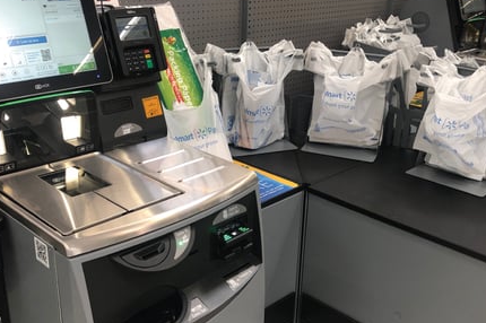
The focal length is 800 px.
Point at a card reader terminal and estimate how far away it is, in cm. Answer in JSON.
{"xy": [133, 43], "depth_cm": 177.7}
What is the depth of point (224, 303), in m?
1.630
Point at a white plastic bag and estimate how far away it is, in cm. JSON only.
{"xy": [198, 113], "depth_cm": 205.7}
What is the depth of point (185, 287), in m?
1.606
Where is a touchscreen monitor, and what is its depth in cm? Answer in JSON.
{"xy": [14, 27], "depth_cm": 159.9}
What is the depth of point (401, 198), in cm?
206.5
